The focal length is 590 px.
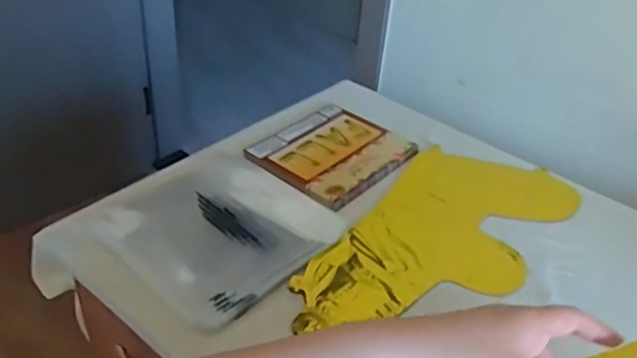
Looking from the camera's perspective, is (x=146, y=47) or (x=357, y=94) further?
(x=146, y=47)

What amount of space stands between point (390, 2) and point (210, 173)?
0.553 meters

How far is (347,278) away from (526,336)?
28.8 centimetres

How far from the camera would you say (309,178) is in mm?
772

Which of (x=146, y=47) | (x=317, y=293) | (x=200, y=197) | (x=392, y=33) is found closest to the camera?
(x=317, y=293)

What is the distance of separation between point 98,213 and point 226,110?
1.532 metres

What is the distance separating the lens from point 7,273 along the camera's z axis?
1526mm

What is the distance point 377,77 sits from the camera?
1213 millimetres

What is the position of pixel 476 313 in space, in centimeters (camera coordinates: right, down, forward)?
(10.4, 8.9, 38.8)

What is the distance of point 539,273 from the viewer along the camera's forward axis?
67.5 cm

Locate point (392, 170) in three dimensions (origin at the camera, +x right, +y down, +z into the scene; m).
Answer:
(0.101, -0.012, 0.803)

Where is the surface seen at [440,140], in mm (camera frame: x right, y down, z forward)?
(183, -58, 886)

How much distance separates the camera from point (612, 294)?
665mm

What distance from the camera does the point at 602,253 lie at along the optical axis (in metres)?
0.717

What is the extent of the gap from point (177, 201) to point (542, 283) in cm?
42.9

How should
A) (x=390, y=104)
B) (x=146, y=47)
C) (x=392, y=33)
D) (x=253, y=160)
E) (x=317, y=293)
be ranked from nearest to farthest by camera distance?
(x=317, y=293) → (x=253, y=160) → (x=390, y=104) → (x=392, y=33) → (x=146, y=47)

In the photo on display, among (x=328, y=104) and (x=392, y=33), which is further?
(x=392, y=33)

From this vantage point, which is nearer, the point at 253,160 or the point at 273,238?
the point at 273,238

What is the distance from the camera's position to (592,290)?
0.668 metres

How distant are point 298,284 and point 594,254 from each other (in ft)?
1.200

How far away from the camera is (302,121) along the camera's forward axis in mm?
877

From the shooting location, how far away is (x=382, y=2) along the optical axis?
112.1cm

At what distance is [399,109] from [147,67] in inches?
48.12
